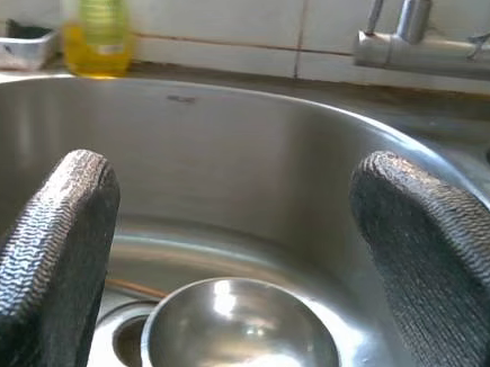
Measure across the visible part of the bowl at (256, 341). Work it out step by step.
Physical span ≈ 14.6 cm
Endpoints: (141, 341), (332, 341)
Span in the image = 332 - 141 = 191 px
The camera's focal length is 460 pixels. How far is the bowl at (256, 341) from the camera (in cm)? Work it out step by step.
Distance = focal length × physical span / span in the image = 460 × 14.6 / 191 = 35.2 cm
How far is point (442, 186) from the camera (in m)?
0.082
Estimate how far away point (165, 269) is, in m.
0.486
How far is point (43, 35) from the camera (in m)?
0.503
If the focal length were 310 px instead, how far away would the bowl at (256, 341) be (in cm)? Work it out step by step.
Distance = focal length × physical span / span in the image = 310 × 14.6 / 191 = 23.7 cm
